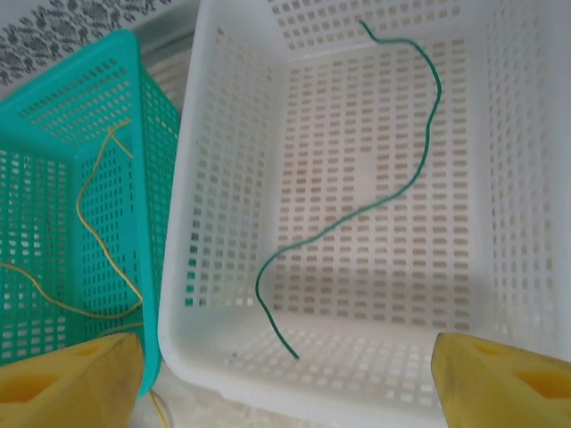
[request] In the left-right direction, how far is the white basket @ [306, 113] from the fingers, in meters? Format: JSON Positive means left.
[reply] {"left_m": -0.022}
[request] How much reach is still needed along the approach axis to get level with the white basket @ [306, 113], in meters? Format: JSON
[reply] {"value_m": 0.303}
